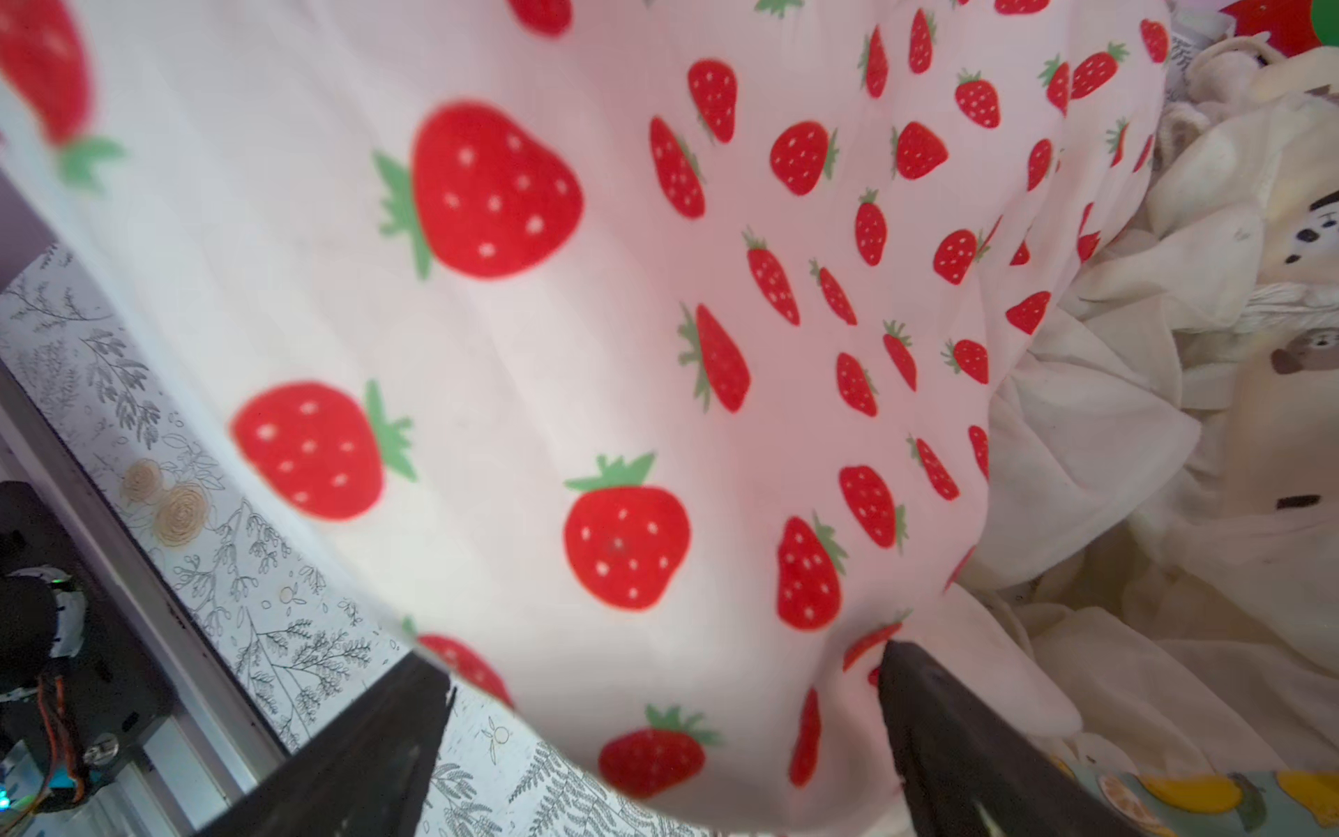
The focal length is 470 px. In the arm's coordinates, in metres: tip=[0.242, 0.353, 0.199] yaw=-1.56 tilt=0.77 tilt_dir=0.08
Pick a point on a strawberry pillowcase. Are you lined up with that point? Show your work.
Strawberry pillowcase: pixel (593, 291)
Where the gripper would land if lowered vertically: (663, 680)
Offset right in the picture ~ -0.004 m
Offset up in the picture ~ 0.050 m
Picture right, in the arm's axes = (cos(yaw), sin(yaw)) = (cos(-1.56), sin(-1.56)) = (0.011, -1.000)
Picture up, in the arm's axes = (-sin(yaw), cos(yaw)) = (1.000, 0.011)
Move = offset right * picture right + offset up * picture up = -0.004 * (0.011, -1.000) + 0.050 * (1.000, 0.011) = (0.050, 0.005) m
Goal = tip + move = (0.242, 0.353) + (0.050, 0.005) = (0.292, 0.358) m
Distance to move = sqrt(0.050**2 + 0.005**2) = 0.050 m
Lined up (within 0.02 m)? 0.050 >= 0.02, so no
